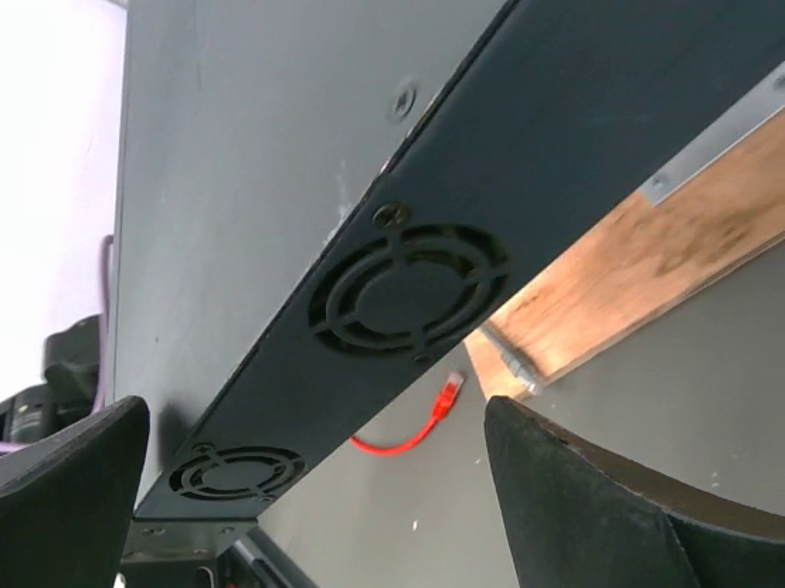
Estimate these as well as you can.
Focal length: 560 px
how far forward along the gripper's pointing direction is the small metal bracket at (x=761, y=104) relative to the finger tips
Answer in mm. About 219 mm.
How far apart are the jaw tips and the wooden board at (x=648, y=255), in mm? 296 mm.
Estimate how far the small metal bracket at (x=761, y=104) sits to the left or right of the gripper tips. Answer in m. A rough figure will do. 0.25 m right, more or less.
